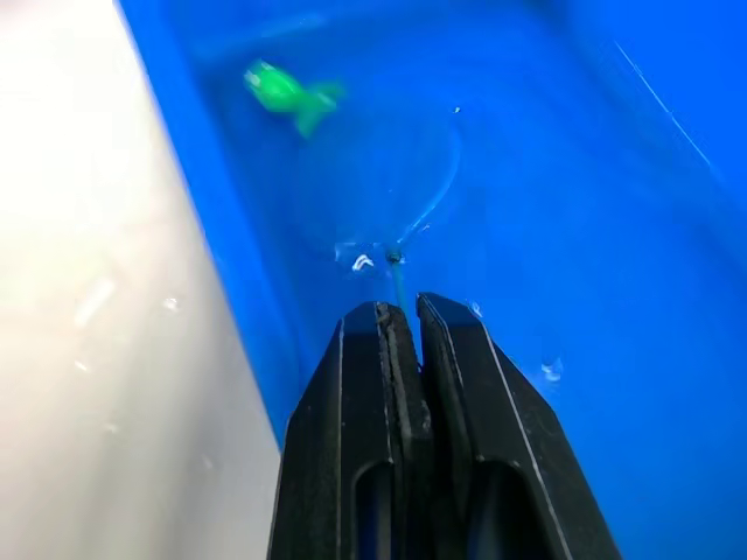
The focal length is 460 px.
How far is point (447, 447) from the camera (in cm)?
6.2
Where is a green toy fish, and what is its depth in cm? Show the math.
Location: (278, 92)
Edge pixels: (256, 61), (325, 113)
Size in the image = √((325 - 256)² + (113 - 61)²) = 86 px
Actual size ≈ 3.3 cm
Depth = focal length · actual size / size in the image = 460 · 3.3 / 86 = 17.7 cm
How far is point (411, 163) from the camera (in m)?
0.173
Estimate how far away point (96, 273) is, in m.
0.180
